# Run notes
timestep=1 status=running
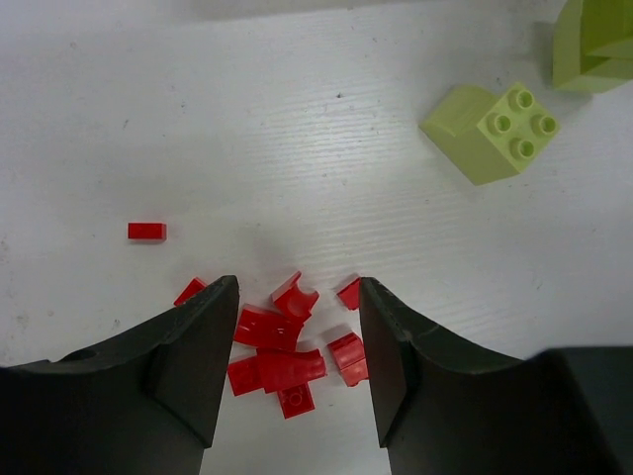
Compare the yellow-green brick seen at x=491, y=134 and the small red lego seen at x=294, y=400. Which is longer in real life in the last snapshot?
yellow-green brick
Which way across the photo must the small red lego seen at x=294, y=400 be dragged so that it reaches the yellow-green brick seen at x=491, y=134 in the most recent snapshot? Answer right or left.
right
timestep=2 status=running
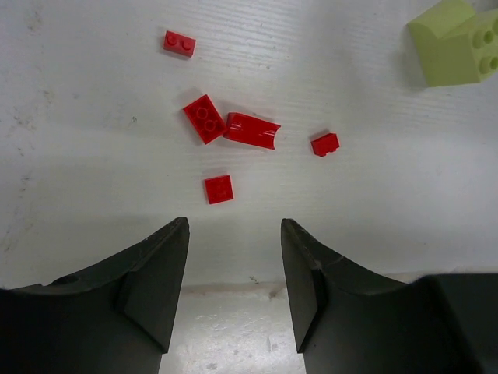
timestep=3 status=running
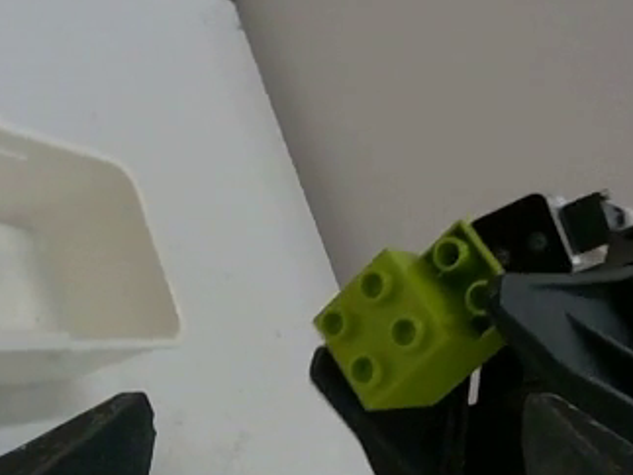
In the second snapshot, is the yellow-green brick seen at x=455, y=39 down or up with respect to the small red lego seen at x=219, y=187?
up
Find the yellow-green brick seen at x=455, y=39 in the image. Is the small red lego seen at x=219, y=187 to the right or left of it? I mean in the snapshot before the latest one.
left
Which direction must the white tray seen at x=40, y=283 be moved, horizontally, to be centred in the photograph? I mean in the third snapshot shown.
right
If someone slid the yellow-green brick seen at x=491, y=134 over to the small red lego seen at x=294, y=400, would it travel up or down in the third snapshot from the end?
down
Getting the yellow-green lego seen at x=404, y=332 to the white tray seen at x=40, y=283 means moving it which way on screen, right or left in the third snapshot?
left
